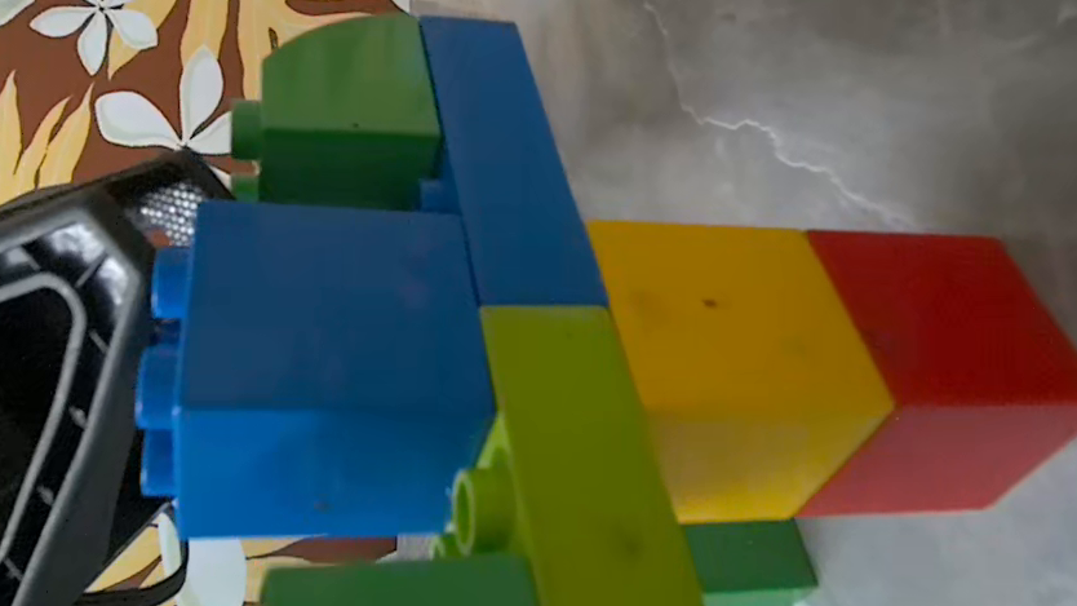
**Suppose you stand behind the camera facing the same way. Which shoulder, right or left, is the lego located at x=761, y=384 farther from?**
Left.

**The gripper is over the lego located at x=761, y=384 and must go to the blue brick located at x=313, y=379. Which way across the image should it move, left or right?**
Left.

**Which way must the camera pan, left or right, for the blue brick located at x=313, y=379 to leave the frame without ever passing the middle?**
Right.

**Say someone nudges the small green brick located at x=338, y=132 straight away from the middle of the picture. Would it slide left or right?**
Left.

